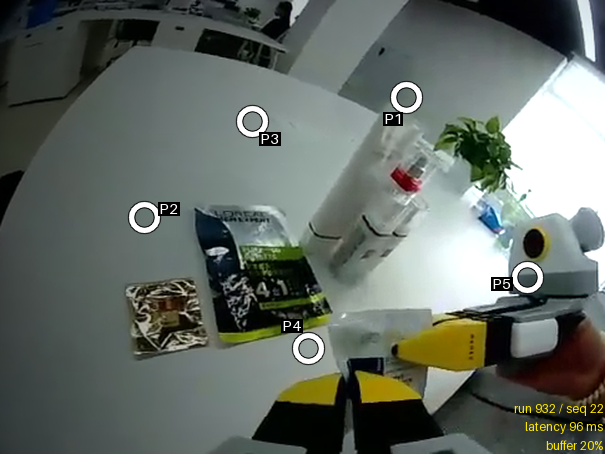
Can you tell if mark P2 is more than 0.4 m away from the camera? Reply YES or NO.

NO

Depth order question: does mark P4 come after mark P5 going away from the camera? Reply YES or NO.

YES

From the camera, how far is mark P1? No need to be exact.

The depth is 2.59 m.

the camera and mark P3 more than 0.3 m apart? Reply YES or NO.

YES

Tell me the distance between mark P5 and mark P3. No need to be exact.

~0.51 m

